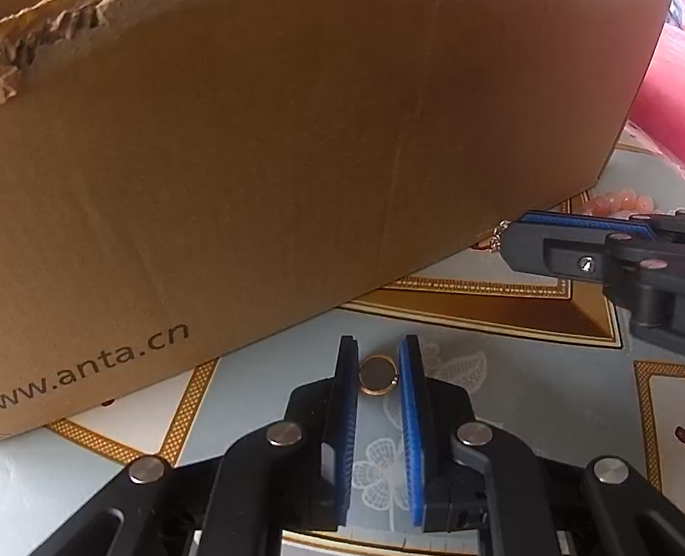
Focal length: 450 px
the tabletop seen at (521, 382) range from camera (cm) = 13
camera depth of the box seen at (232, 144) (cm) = 8
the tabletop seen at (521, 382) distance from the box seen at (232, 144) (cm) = 11
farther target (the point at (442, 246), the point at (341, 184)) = point at (442, 246)
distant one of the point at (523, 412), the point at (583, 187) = point at (583, 187)
